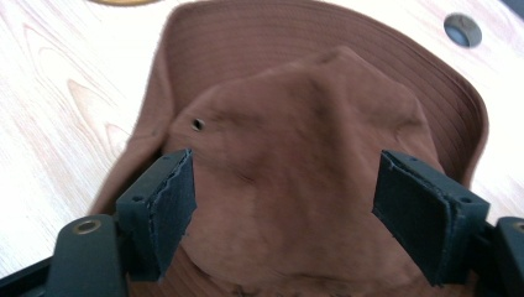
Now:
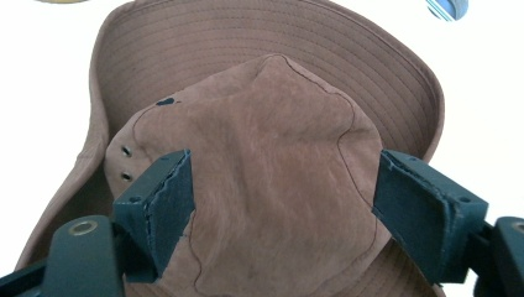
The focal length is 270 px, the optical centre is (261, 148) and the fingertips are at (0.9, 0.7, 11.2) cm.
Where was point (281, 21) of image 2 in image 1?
[324, 32]
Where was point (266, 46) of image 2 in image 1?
[308, 54]
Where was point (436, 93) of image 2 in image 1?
[477, 103]
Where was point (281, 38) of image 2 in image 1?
[322, 48]
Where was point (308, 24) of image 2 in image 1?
[349, 36]
